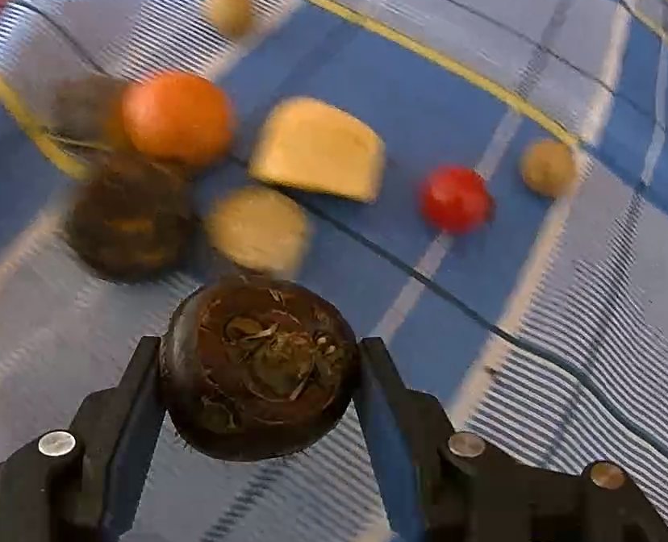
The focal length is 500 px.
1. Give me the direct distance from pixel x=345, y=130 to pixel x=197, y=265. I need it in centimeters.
7.6 cm
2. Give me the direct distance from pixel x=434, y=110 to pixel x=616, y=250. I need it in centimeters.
10.7 cm
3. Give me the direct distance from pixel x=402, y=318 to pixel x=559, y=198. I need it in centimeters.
9.5 cm
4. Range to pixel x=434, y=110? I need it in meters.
0.220 m
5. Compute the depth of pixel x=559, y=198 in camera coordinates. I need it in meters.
0.207 m
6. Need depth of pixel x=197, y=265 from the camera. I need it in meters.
0.180 m
